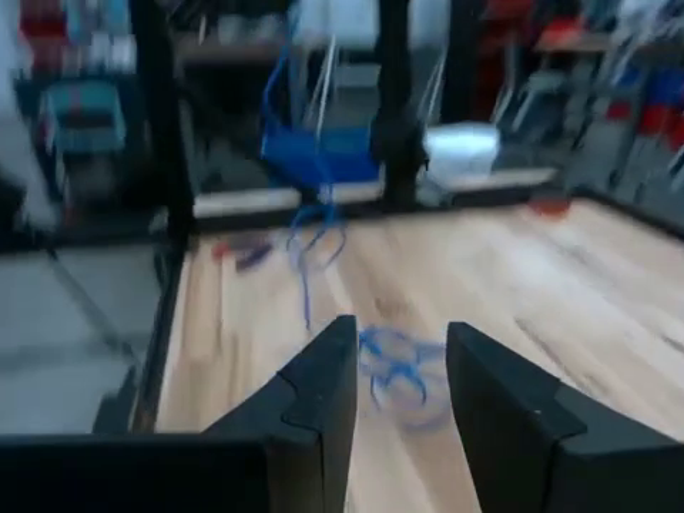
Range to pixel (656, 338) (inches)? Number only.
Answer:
18.2
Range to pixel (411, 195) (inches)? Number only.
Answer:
31.0
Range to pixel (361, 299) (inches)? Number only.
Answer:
21.5
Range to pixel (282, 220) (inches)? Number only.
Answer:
29.3
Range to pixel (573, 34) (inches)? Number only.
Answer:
138.7
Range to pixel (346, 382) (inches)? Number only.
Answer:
3.1
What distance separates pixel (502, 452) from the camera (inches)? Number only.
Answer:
2.9
